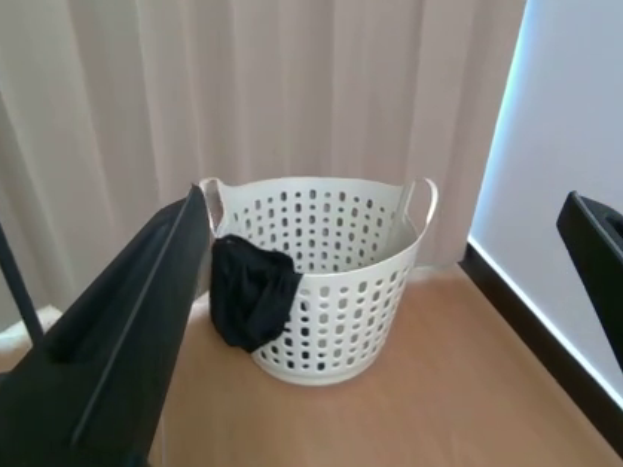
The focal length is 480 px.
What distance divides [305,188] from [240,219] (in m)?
0.179

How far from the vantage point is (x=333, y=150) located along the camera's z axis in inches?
42.98

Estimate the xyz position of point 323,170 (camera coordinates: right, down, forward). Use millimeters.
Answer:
(30, -146, 1119)

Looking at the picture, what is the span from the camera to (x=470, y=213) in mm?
1261

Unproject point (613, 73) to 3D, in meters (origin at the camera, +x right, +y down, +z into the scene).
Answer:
(0.546, -0.290, 0.822)

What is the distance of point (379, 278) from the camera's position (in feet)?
2.823

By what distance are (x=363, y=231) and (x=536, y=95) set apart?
493mm

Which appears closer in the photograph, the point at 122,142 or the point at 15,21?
the point at 15,21

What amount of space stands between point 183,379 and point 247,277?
35.7 cm

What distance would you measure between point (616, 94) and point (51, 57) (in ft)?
3.304

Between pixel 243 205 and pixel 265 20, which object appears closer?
pixel 265 20

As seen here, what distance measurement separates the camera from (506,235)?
1.172m

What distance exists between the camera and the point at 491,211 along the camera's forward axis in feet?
4.001

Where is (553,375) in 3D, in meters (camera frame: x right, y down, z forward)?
(0.549, 0.322, 1.043)

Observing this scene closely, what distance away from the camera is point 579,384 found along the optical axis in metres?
0.971

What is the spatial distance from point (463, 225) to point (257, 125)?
0.623 metres

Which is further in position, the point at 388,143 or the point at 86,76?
the point at 388,143

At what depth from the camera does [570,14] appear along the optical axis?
35.45 inches

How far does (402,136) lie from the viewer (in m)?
1.095

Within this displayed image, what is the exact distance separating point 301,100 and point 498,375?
29.35 inches

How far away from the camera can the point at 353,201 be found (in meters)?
1.143
